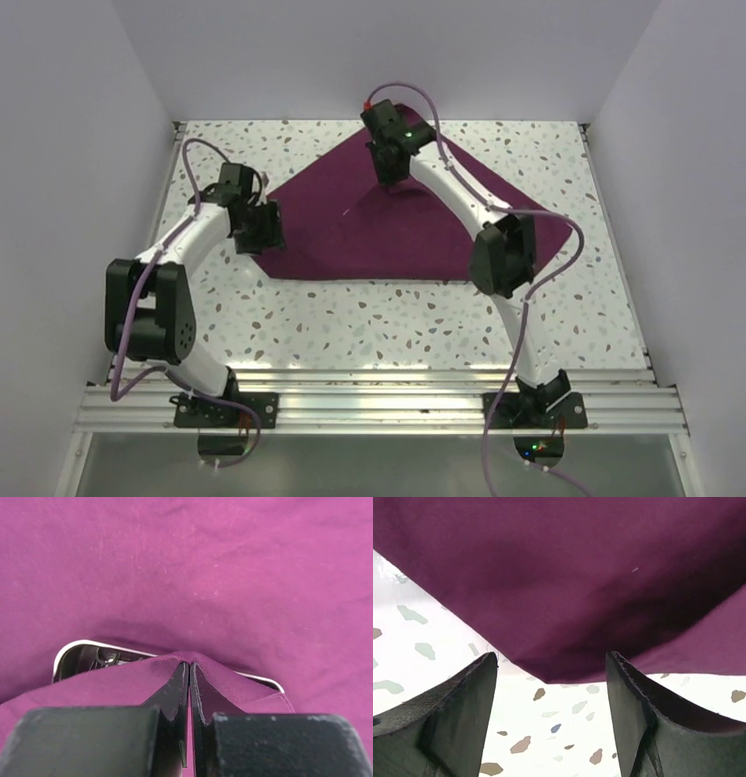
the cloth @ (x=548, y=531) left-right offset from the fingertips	left 0.3cm
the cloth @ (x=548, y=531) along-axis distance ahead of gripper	7.1cm
